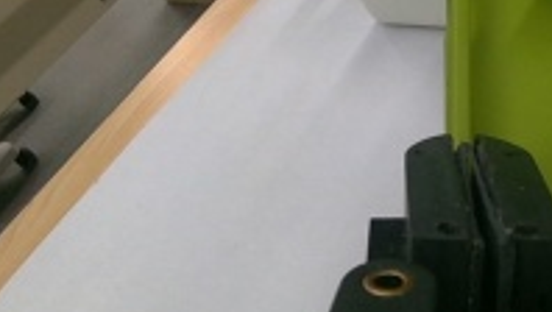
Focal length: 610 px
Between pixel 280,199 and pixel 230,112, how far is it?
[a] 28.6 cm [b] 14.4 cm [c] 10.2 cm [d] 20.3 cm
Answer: [c] 10.2 cm
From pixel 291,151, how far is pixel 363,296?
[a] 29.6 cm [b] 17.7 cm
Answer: [a] 29.6 cm
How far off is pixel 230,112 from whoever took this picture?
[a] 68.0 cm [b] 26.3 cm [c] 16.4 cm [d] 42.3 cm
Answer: [d] 42.3 cm
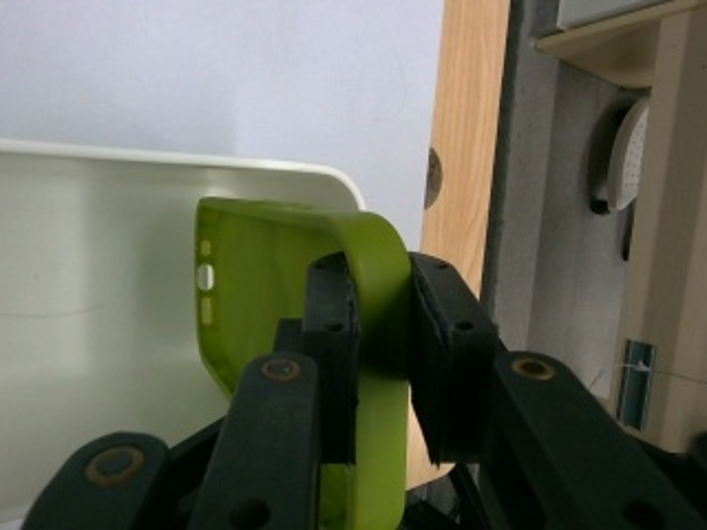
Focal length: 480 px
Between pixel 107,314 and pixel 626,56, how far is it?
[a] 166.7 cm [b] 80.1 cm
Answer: [a] 166.7 cm
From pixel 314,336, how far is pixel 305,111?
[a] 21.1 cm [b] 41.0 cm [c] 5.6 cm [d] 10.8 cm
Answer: [a] 21.1 cm
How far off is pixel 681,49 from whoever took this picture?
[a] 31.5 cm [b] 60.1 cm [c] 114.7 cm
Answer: [c] 114.7 cm
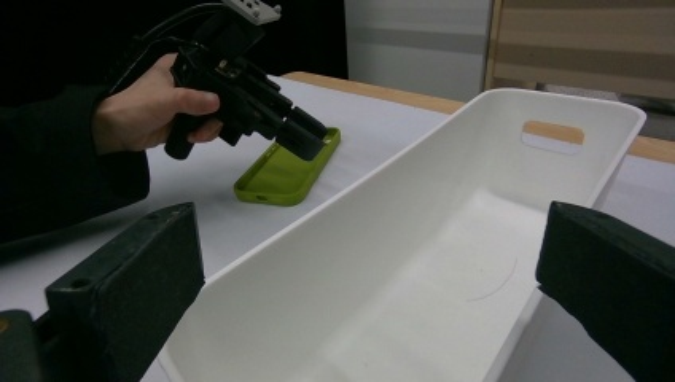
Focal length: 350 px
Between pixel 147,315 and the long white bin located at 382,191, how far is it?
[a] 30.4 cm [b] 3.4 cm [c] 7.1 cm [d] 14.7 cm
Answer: [d] 14.7 cm
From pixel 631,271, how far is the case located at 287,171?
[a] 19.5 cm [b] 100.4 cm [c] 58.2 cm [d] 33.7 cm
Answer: [d] 33.7 cm
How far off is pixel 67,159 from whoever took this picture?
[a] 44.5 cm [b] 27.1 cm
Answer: [b] 27.1 cm
